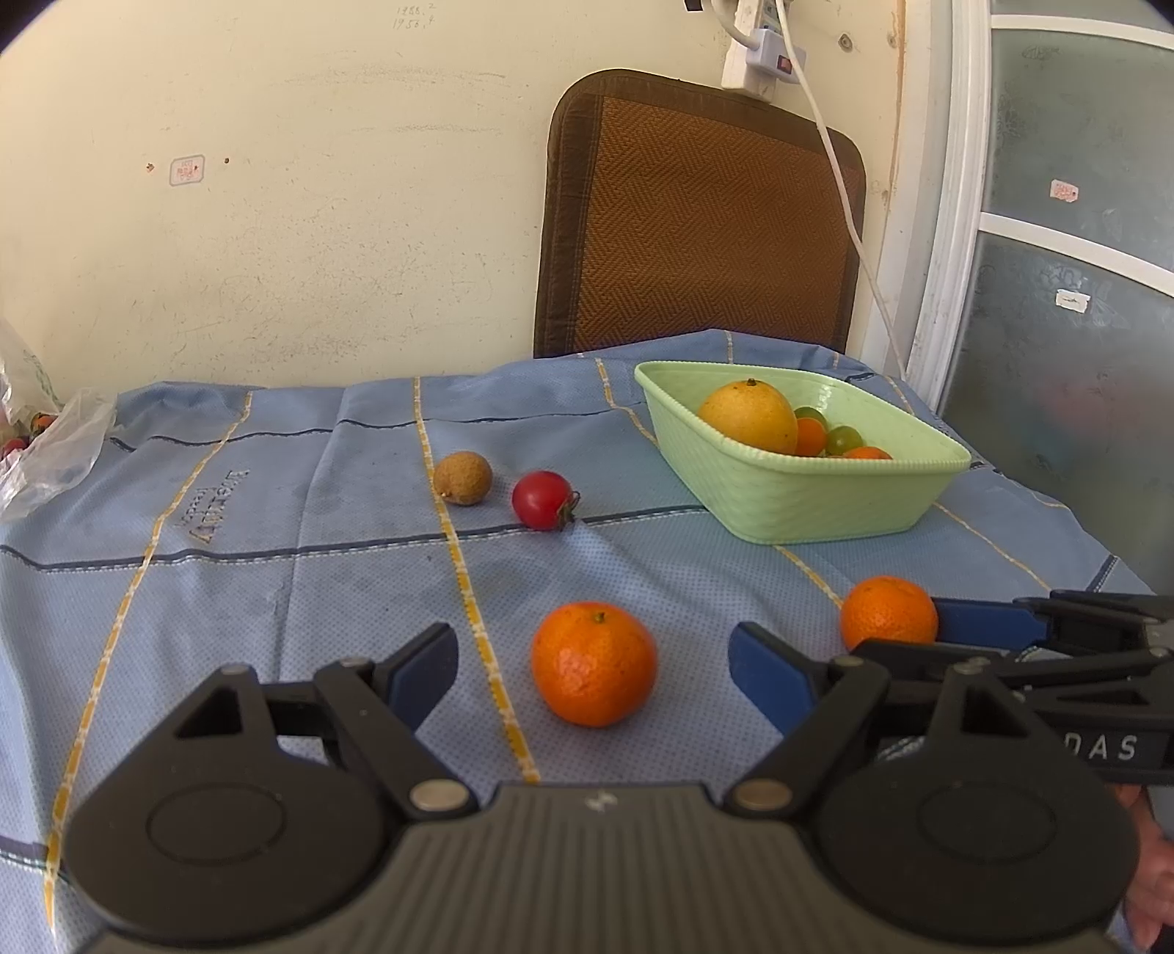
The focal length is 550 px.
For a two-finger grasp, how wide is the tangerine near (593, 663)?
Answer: I'd put it at 1.5 inches.
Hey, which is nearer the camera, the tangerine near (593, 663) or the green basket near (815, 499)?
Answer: The tangerine, by the look of it.
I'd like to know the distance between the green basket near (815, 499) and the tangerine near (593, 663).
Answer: Around 5.7 inches.
